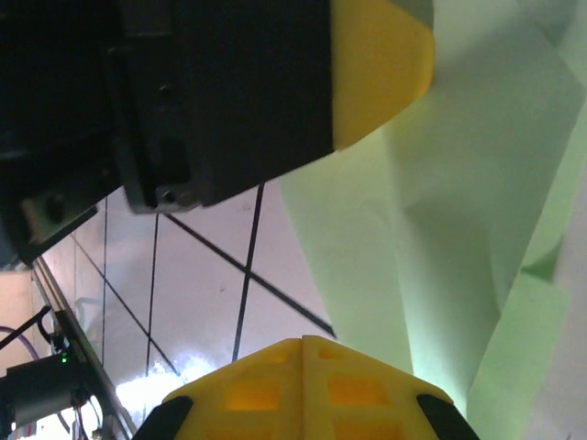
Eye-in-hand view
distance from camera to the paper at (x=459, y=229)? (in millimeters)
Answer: Close to 99 mm.
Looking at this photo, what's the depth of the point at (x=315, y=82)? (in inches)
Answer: It's roughly 3.0 in from the lens.
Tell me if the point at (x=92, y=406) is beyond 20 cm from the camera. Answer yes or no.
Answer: Yes.
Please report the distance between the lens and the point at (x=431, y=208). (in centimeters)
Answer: Roughly 10.4 cm from the viewpoint.
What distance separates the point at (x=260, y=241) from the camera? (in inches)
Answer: 6.4 in.
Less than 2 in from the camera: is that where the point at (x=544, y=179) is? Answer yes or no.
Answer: No.
